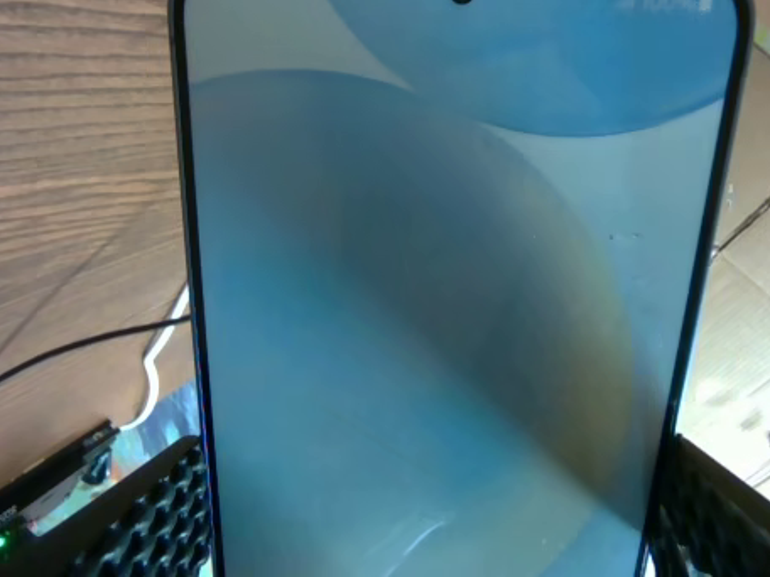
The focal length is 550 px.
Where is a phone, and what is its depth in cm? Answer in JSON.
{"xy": [455, 129], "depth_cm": 6.9}
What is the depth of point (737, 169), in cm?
73.2
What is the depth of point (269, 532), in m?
0.090
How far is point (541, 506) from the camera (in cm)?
8.6
